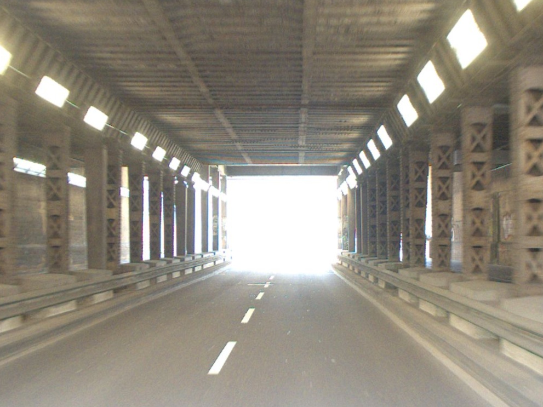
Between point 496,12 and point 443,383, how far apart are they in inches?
198

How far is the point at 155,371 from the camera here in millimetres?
10294

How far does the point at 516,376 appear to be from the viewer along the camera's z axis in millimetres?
8596

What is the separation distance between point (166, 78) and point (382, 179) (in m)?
12.9

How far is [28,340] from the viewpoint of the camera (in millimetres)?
12775

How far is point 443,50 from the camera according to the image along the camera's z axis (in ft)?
49.8

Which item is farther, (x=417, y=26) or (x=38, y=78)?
(x=38, y=78)

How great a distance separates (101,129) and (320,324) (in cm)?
804

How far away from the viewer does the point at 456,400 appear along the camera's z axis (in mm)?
8298

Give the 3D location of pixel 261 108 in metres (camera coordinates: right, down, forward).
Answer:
(-0.27, -2.37, 23.33)

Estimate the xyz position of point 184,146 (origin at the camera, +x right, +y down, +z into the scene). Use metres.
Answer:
(-3.19, -2.00, 32.82)

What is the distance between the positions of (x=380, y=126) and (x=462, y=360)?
14925 millimetres

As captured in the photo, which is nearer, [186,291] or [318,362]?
[318,362]

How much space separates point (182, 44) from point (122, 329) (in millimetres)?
4770

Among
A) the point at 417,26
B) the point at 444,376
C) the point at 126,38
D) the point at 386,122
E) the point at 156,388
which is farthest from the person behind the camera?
the point at 386,122

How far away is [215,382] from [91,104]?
11.3 metres

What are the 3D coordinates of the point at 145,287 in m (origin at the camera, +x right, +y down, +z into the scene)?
(-3.52, 2.26, 24.94)

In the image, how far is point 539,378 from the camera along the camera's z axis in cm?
834

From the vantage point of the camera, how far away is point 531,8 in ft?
33.3

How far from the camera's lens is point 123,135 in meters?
23.8

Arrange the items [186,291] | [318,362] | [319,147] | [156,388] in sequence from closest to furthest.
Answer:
1. [156,388]
2. [318,362]
3. [186,291]
4. [319,147]

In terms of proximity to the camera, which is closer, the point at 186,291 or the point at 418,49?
the point at 418,49

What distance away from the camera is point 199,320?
656 inches
